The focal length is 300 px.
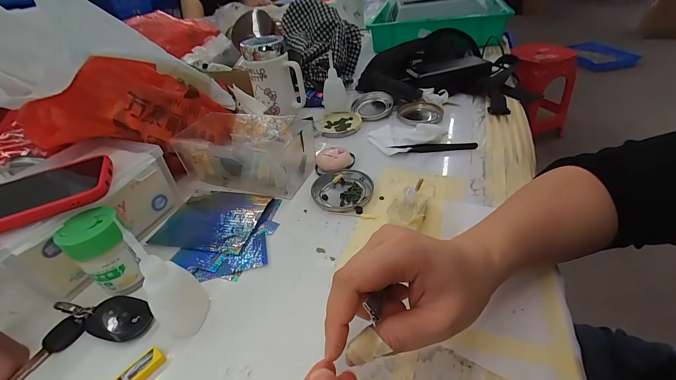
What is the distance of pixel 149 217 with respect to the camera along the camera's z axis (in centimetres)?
37.1

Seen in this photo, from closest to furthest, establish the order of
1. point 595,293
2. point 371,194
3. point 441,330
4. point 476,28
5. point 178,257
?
point 441,330, point 178,257, point 371,194, point 595,293, point 476,28

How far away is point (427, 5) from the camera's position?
908mm

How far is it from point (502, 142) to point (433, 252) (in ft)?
1.12

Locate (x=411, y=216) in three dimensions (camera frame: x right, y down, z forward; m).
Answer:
(0.073, 0.026, 0.301)

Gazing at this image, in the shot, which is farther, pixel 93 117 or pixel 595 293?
pixel 595 293

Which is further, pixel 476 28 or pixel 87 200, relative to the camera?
pixel 476 28

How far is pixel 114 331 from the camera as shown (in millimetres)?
263

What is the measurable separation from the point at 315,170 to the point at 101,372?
0.31 meters

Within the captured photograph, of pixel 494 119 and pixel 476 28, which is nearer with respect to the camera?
pixel 494 119

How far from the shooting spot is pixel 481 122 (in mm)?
502

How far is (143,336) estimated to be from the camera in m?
0.27

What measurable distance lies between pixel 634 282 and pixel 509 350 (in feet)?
1.10

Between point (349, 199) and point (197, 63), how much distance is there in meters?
0.53

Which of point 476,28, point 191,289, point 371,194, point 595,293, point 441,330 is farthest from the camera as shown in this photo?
point 476,28

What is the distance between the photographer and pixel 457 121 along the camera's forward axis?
50.9 cm

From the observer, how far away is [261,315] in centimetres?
27.4

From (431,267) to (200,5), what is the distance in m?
1.80

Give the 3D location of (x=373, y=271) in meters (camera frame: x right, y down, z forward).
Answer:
(0.020, 0.045, 0.166)

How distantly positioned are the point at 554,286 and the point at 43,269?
0.48 m

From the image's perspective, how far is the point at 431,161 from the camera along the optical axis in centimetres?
43.8

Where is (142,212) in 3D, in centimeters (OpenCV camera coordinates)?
(-23.4, 2.7, 36.1)

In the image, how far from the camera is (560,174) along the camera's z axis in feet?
0.99
